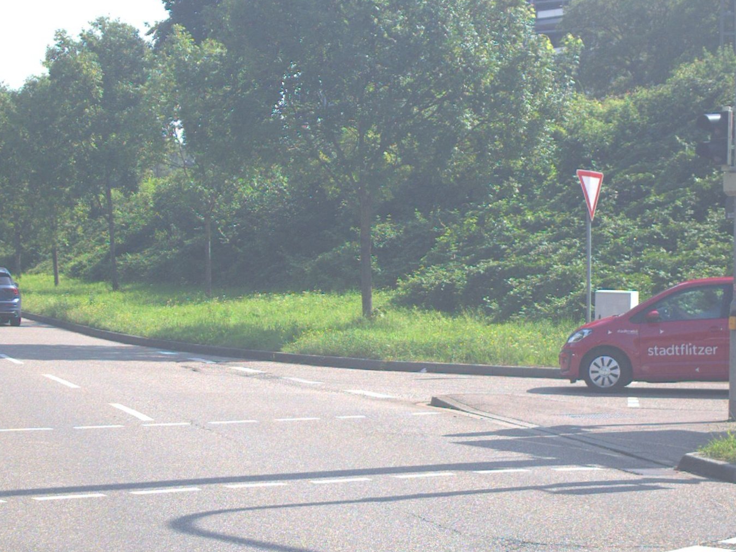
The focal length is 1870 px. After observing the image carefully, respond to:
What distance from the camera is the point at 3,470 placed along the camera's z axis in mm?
13891

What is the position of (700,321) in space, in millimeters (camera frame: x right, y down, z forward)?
(4125, 562, 23362)

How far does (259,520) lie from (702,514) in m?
2.83

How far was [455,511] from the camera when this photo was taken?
11879 millimetres

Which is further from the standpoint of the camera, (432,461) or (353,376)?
(353,376)

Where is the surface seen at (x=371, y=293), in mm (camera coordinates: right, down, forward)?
(80, 402, 44644)

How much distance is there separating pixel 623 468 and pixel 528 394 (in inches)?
330

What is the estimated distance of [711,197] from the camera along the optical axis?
118 feet

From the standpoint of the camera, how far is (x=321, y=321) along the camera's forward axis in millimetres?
37878

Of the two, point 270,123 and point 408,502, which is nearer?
point 408,502

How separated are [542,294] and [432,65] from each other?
4.63 meters

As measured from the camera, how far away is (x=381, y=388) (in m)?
23.7

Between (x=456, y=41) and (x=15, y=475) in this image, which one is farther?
(x=456, y=41)

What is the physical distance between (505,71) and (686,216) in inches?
189

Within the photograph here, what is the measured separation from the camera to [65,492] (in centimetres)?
1256

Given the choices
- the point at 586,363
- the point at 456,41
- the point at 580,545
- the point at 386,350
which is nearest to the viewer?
the point at 580,545

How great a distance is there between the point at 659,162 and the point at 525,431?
22.3m

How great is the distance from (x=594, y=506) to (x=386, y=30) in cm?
2184

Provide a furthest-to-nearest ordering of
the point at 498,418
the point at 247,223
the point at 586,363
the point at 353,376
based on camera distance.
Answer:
1. the point at 247,223
2. the point at 353,376
3. the point at 586,363
4. the point at 498,418

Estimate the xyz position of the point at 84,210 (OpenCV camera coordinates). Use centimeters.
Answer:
(-1182, -272, 7753)

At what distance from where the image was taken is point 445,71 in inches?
1313

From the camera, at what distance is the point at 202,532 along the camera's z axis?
1072 centimetres

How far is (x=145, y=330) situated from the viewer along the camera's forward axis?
3837 cm
